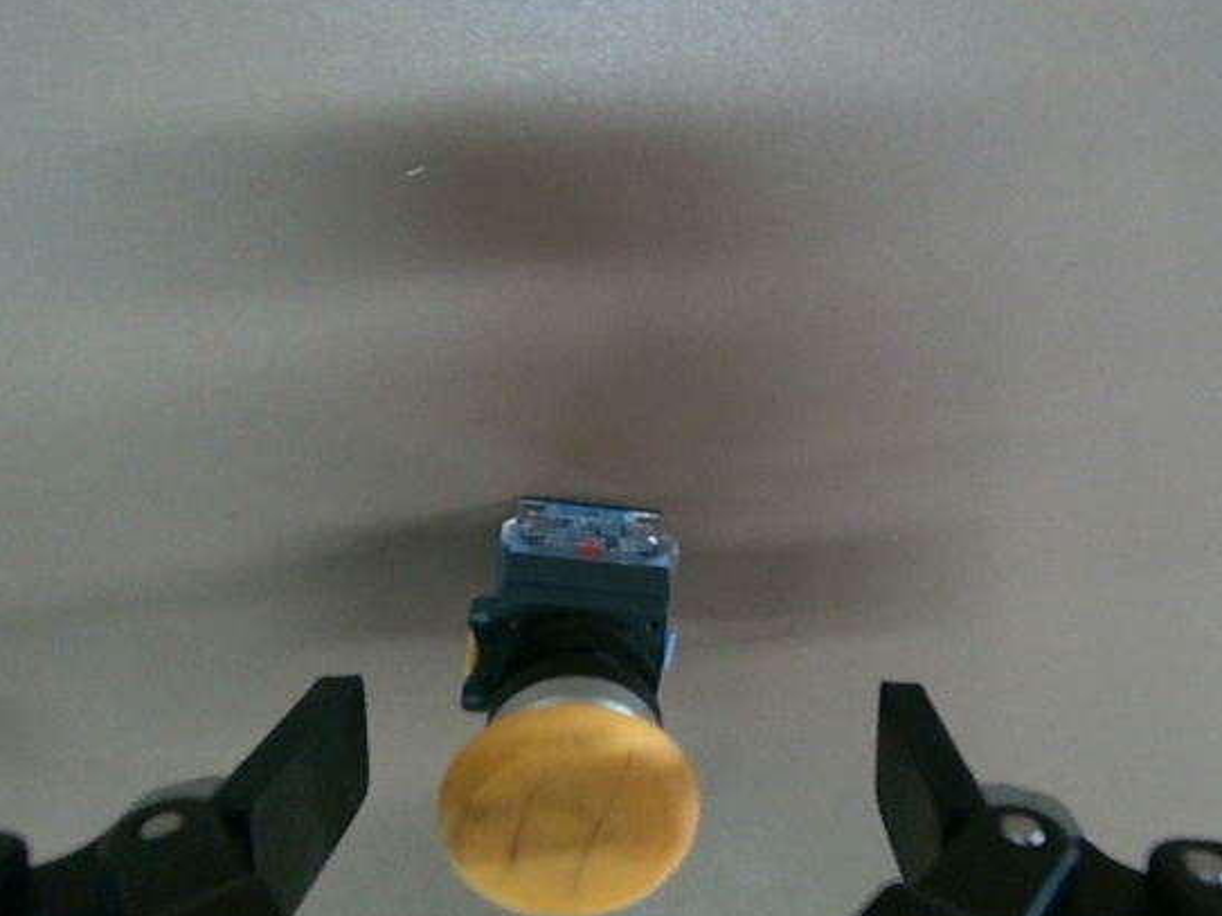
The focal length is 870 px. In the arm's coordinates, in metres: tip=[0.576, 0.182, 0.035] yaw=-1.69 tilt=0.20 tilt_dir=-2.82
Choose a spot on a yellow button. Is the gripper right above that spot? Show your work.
Yellow button: at (570, 800)
Spot straight below the gripper: (630, 705)
Offset right in the image ≈ -0.009 m
Offset up in the image ≈ 0.012 m, ignoring height (the point only appears below the landing spot because of the viewpoint)
Image right, in the arm's axes = (cos(yaw), sin(yaw)) = (cos(-1.69), sin(-1.69)) = (-0.119, -0.993)
Image up, in the arm's axes = (-sin(yaw), cos(yaw)) = (0.993, -0.119)
Move = offset right × image right + offset up × image up = -0.009 × (-0.119, -0.993) + 0.012 × (0.993, -0.119) = (0.013, 0.008) m
New position = tip + move = (0.576, 0.182) + (0.013, 0.008) = (0.589, 0.190) m
Length of the move = √(0.013² + 0.008²) = 0.015 m
Lined up (within 0.02 m)? 0.015 < 0.02, so yes
